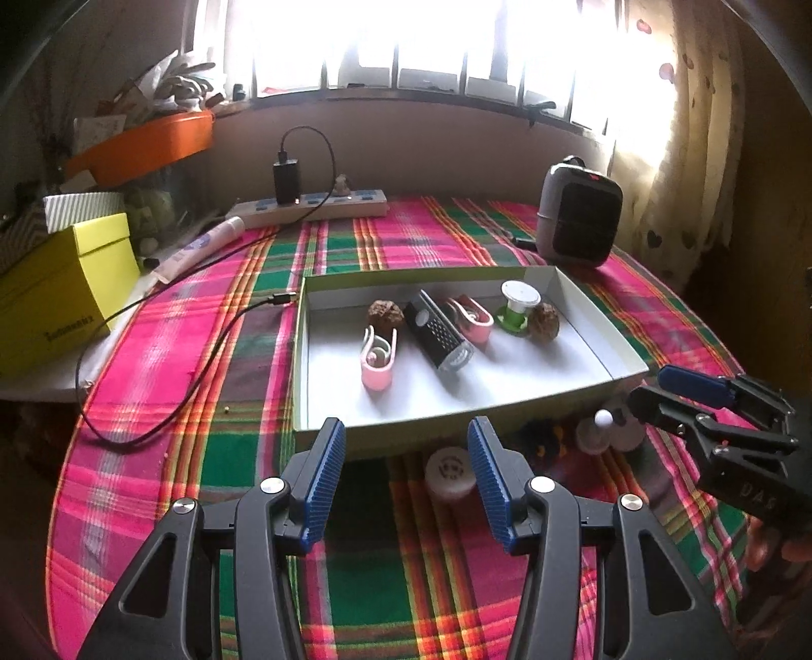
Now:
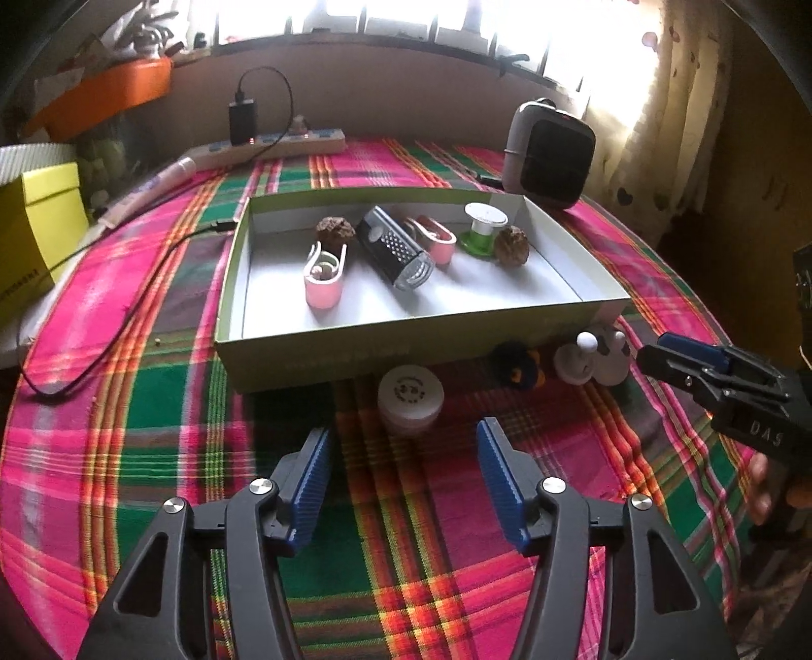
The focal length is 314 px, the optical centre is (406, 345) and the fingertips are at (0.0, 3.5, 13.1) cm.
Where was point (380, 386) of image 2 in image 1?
[427, 465]
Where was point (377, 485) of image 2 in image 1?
[421, 541]
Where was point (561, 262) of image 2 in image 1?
[589, 333]
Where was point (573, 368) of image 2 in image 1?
[591, 441]
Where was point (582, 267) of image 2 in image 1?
[607, 339]
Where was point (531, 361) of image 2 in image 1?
[555, 438]
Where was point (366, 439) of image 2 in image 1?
[414, 505]
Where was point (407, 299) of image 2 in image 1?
[450, 380]
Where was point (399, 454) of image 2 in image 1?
[440, 518]
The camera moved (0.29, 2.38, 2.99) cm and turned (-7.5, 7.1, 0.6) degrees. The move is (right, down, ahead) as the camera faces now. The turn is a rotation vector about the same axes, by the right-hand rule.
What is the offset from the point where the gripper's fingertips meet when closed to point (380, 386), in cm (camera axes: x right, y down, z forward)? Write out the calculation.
Match in image 1: (427, 465)
Lens distortion: too large to triangulate
Depth ≈ 12.6 cm
Right of the camera = (x − centre x) × depth ÷ focal length = (380 − 406) × 12.6 ÷ 314 = -1.0 cm
Down from the camera = (y − centre y) × depth ÷ focal length = (386 − 345) × 12.6 ÷ 314 = 1.6 cm
Offset = (right, down, depth) − fingertips = (-1.0, 1.6, 12.6) − (0.0, 3.5, 13.1) = (-1.0, -1.9, -0.5) cm
Would the fingertips close on that exact spot? no
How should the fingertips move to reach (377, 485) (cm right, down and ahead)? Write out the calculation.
Match in image 1: (421, 541)
Lens distortion: too large to triangulate
Depth ≈ 11.6 cm
Right of the camera ≈ -1.1 cm
Down from the camera ≈ 5.6 cm
Offset = (right, down, depth) − fingertips = (-1.1, 5.6, 11.6) − (0.0, 3.5, 13.1) = (-1.1, 2.1, -1.5) cm
Would the fingertips close on that exact spot? maybe
